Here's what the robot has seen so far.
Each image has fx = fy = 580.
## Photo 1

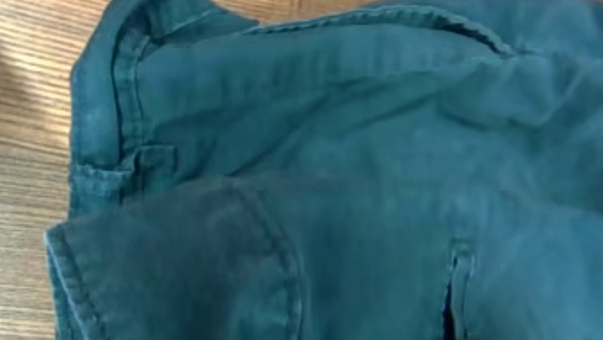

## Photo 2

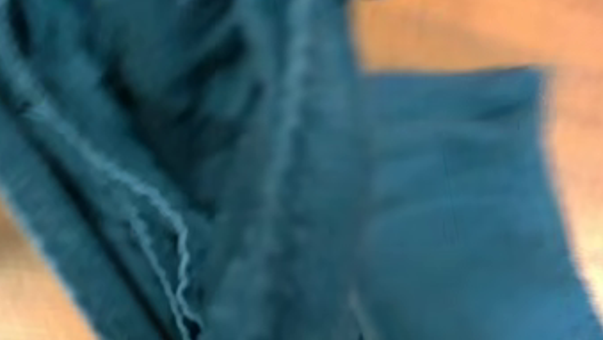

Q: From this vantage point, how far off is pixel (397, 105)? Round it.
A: 0.41 m
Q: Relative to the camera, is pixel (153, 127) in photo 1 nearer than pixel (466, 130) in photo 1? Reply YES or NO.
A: YES
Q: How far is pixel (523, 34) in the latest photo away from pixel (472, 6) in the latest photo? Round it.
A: 0.05 m
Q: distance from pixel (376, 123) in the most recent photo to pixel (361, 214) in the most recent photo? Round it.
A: 0.06 m
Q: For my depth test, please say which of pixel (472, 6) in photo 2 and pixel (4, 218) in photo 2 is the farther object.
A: pixel (472, 6) in photo 2
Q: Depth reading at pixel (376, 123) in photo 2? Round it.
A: 0.40 m
